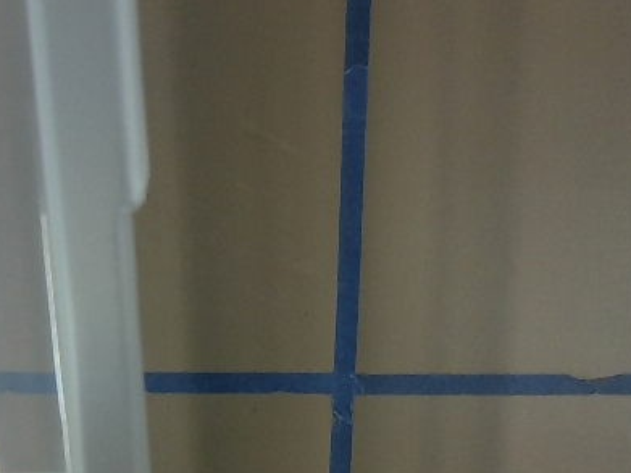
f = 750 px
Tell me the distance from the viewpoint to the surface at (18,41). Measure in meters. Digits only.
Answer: 0.299
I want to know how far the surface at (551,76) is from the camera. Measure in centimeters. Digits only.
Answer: 32.9
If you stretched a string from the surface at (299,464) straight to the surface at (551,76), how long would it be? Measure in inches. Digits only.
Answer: 7.9
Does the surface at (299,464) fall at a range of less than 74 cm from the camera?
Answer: yes
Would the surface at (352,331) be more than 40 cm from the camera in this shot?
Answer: no
